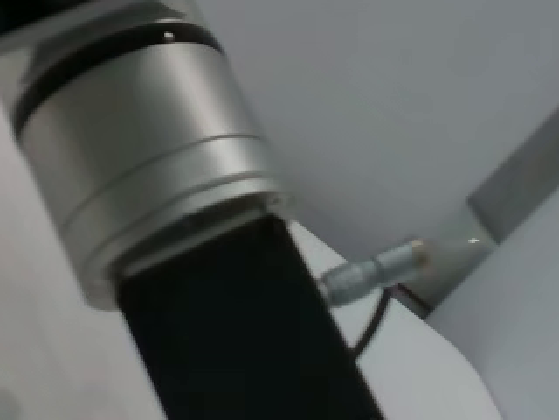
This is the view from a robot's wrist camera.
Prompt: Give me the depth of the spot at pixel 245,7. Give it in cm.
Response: The depth of the spot at pixel 245,7 is 76.3cm.

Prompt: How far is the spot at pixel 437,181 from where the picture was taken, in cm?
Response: The camera is separated from the spot at pixel 437,181 by 88.4cm.

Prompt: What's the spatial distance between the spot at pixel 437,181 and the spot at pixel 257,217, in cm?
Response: The segment joining the spot at pixel 437,181 and the spot at pixel 257,217 has a length of 67.4cm.

